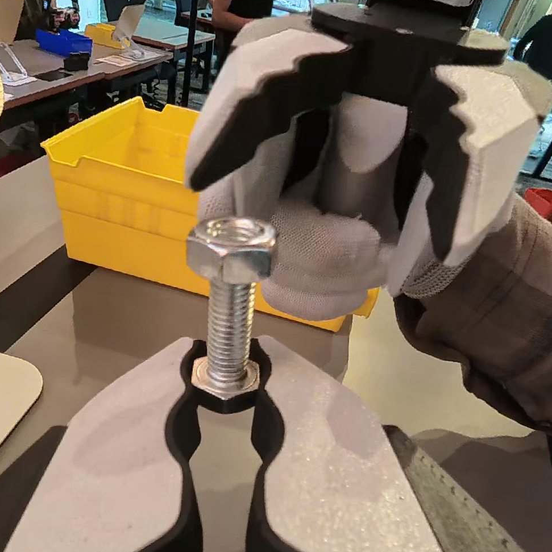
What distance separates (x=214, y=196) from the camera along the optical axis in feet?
0.549

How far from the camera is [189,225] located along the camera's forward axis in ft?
1.288

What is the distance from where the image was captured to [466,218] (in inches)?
3.97

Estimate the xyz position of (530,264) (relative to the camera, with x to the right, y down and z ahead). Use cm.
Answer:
(13.3, -0.1, 27.0)

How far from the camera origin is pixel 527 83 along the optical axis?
6.62 inches

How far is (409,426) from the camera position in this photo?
1.116 ft

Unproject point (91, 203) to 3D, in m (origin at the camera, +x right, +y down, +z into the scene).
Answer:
(-0.158, -0.056, 0.395)

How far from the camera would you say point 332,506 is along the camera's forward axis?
0.070 metres

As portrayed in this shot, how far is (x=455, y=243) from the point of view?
9.7 centimetres

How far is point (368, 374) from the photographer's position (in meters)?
0.389

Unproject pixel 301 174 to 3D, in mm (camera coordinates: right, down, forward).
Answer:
(8, -36, 196)

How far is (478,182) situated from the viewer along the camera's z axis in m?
0.107
